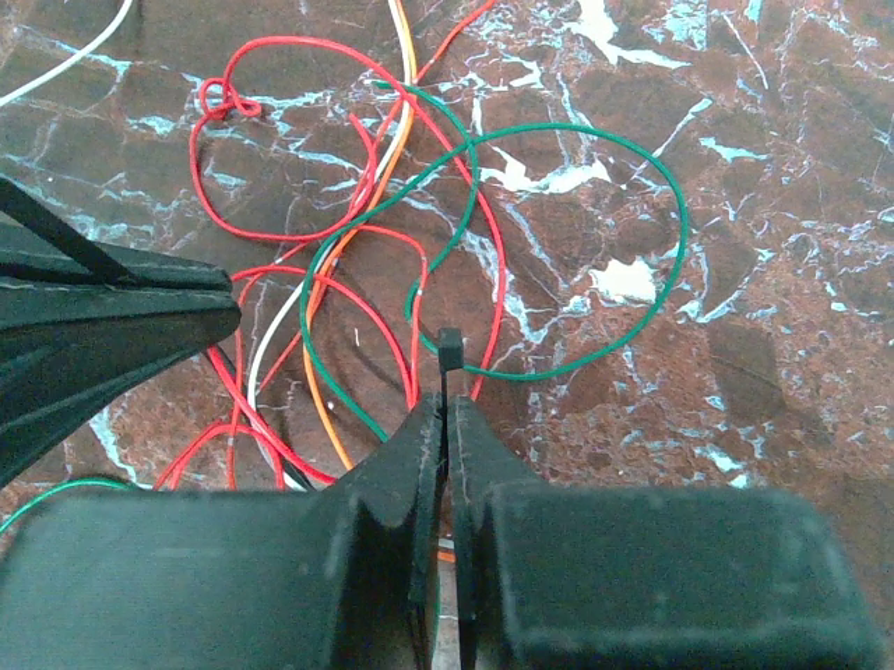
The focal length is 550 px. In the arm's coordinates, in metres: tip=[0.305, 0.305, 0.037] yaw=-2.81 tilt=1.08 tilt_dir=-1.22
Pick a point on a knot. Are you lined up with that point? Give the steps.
Knot: pixel (231, 101)
Where the gripper would land, going straight down: (436, 411)
Offset right in the picture ≈ -0.072 m
Offset up in the picture ≈ 0.109 m
Picture right, in the arm's axes = (cos(yaw), sin(yaw)) = (cos(-2.81), sin(-2.81)) = (-0.946, -0.326)
Picture up, in the arm's axes = (-sin(yaw), cos(yaw)) = (0.326, -0.946)
Move = offset right * picture right + offset up * picture up = -0.072 * (-0.946, -0.326) + 0.109 * (0.326, -0.946) = (0.104, -0.080) m
Target = tip + move = (0.305, 0.305) + (0.104, -0.080) = (0.409, 0.225) m
Length of the move = sqrt(0.104^2 + (-0.080)^2) = 0.131 m
Lined up (within 0.02 m)? 0.131 >= 0.02, so no
